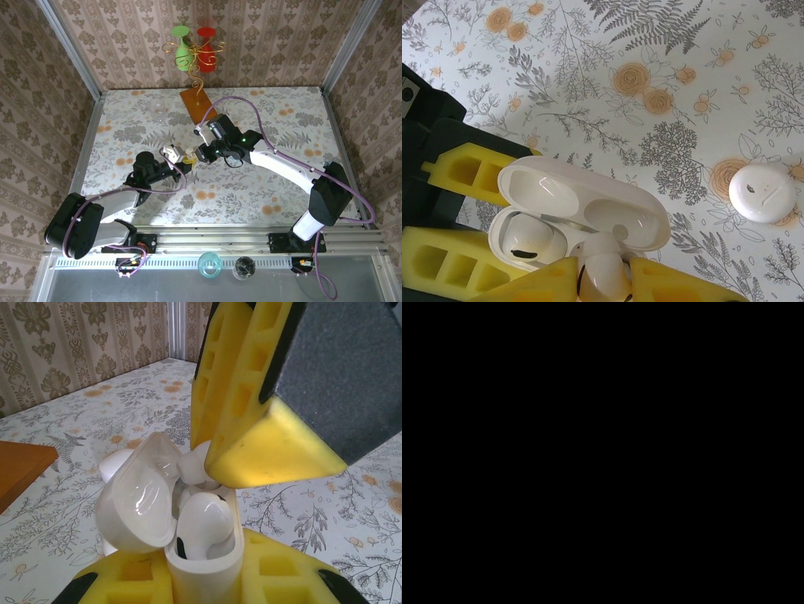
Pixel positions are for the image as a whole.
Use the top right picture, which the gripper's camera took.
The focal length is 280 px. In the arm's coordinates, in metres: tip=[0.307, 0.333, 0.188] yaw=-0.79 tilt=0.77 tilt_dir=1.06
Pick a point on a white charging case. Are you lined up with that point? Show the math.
White charging case: pixel (585, 209)
Spot straight below the gripper: (603, 271)
Offset right in the image ≈ -0.003 m
Offset up in the image ≈ 0.020 m
Image right, in the arm's axes = (cos(yaw), sin(yaw)) = (cos(-0.79), sin(-0.79)) = (0.704, -0.710)
Image up, in the arm's axes = (-sin(yaw), cos(yaw)) = (0.710, 0.704)
Move = offset right * image right + offset up * image up = -0.003 * (0.704, -0.710) + 0.020 * (0.710, 0.704) = (0.012, 0.016) m
Goal = tip + move = (0.307, 0.333) + (0.012, 0.016) = (0.319, 0.349) m
Distance to move = sqrt(0.012^2 + 0.016^2) = 0.02000 m
Lined up (within 0.02 m)? 0.02000 >= 0.02, so no
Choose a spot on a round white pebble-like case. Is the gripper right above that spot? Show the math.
Round white pebble-like case: pixel (762, 192)
Spot straight below the gripper: (603, 271)
Offset right in the image ≈ 0.095 m
Offset up in the image ≈ 0.050 m
Image right, in the arm's axes = (cos(yaw), sin(yaw)) = (cos(-0.79), sin(-0.79)) = (0.704, -0.710)
Image up, in the arm's axes = (-sin(yaw), cos(yaw)) = (0.710, 0.704)
Move = offset right * image right + offset up * image up = 0.095 * (0.704, -0.710) + 0.050 * (0.710, 0.704) = (0.102, -0.032) m
Goal = tip + move = (0.307, 0.333) + (0.102, -0.032) = (0.409, 0.301) m
Distance to move = sqrt(0.102^2 + (-0.032)^2) = 0.107 m
Lined up (within 0.02 m)? 0.107 >= 0.02, so no
